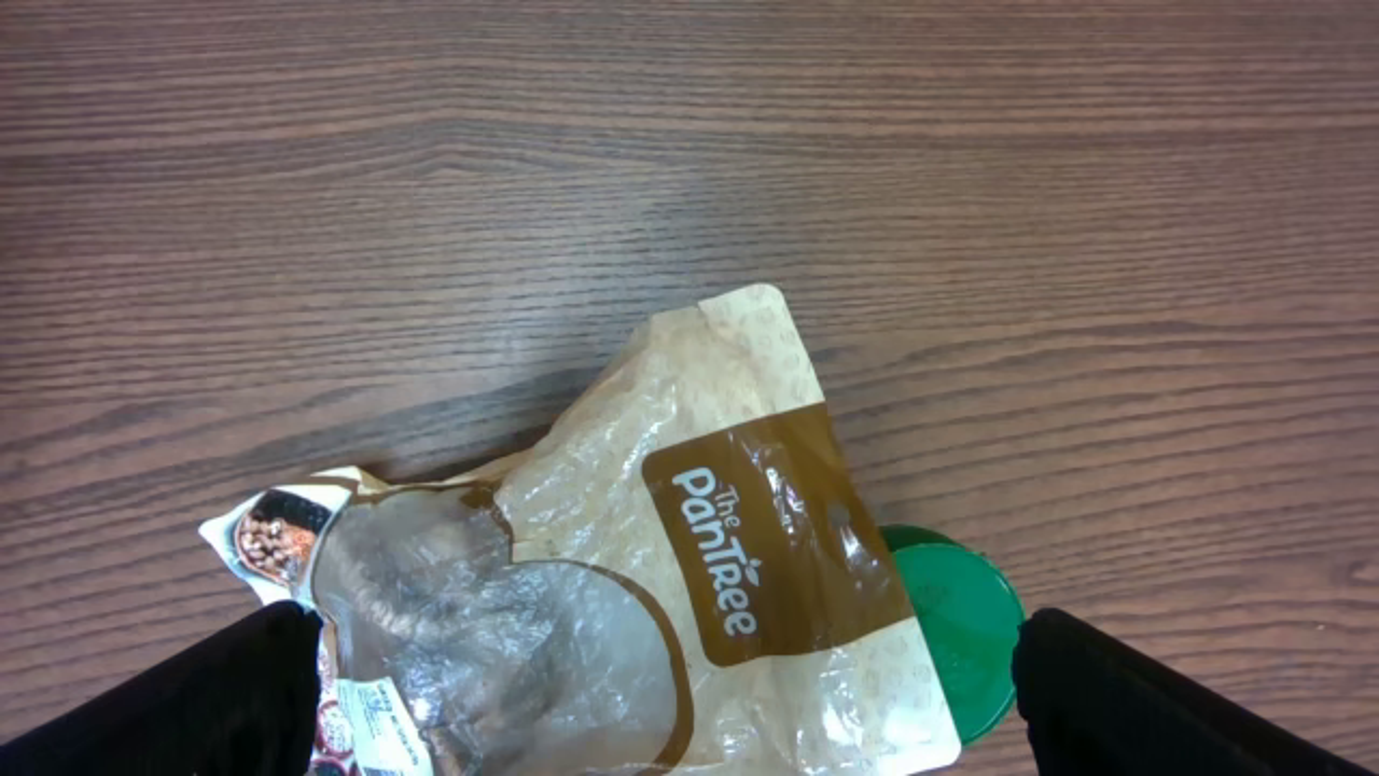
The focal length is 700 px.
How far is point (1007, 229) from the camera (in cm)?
29.7
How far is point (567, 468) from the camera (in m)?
0.213
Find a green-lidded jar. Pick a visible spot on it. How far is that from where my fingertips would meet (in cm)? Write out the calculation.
Where the fingertips would meet: at (681, 642), depth ~ 9.5 cm
Green-lidded jar: at (964, 600), depth ~ 21.0 cm
Ahead = object depth - fingertip depth = 21.0 - 9.5 = 11.5 cm
Right of the fingertips ~ 8.5 cm
Down from the fingertips ~ 3.0 cm
Distance = sqrt(ahead**2 + right**2 + down**2) = sqrt(11.5**2 + 8.5**2 + 3.0**2) = 14.6 cm
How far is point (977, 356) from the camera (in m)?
0.296
